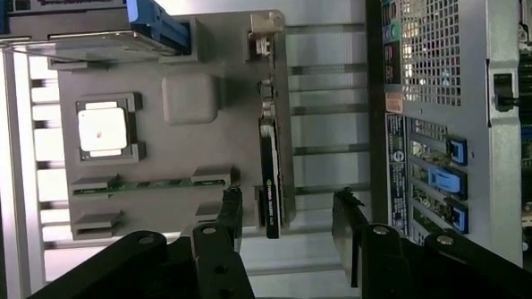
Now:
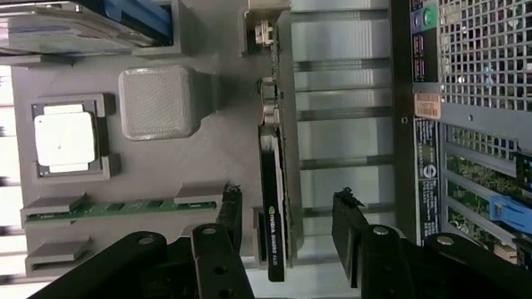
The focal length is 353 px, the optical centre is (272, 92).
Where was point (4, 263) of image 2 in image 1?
[50, 232]
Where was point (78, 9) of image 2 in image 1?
[135, 35]
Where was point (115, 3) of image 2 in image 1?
[157, 29]
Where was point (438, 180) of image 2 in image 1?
[405, 163]
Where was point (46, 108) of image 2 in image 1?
[87, 105]
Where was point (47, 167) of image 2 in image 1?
[88, 152]
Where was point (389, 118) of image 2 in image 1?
[365, 113]
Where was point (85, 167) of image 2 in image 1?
[118, 152]
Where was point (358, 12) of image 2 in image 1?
[341, 25]
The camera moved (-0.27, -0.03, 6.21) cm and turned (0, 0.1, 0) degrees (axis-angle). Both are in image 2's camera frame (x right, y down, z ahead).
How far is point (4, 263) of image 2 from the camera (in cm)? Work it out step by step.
Same point in image 1: (50, 232)
Lens distortion: small
Without the rotation = (50, 232) rotated by (0, -0.1, 0) degrees = (49, 232)
Disparity in x = 49 - 4 = 45 px
Pixels from centre = 49 - 272 = -223 px
Depth = (focal length · move right - pixels from centre · move ahead) / disparity = (353 · (-0.27) - (-223) · 6.21) / 45 = (-95.31 - (-1384.83)) / 45 = 1289.52 / 45 = 28.7 cm
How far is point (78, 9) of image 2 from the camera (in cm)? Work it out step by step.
Same point in image 1: (135, 35)
Lens distortion: small
Without the rotation = (135, 35) rotated by (0, -0.1, 0) degrees = (134, 35)
Disparity in x = 134 - 78 = 56 px
Pixels from centre = 134 - 272 = -138 px
Depth = (focal length · move right - pixels from centre · move ahead) / disparity = (353 · (-0.27) - (-138) · 6.21) / 56 = (-95.31 - (-856.98)) / 56 = 761.67 / 56 = 13.6 cm
